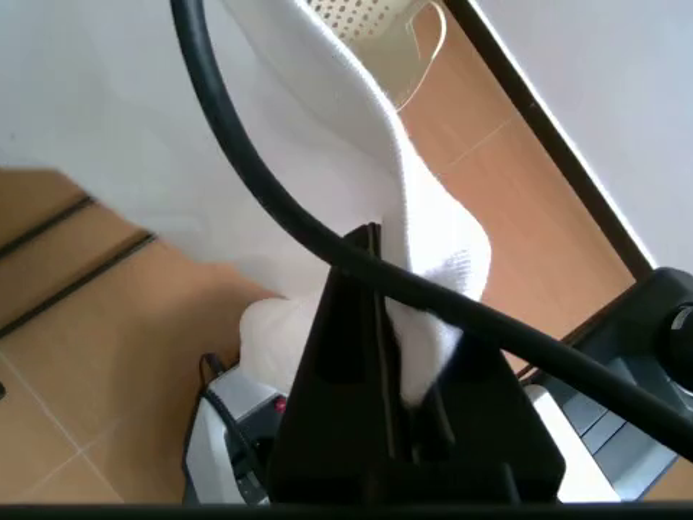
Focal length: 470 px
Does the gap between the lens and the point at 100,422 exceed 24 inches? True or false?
true
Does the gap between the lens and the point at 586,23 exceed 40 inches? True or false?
true
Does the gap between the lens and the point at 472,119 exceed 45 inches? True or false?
true
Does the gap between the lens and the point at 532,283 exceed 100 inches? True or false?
false
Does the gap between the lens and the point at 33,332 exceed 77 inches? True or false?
false
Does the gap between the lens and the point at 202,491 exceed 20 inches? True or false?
true
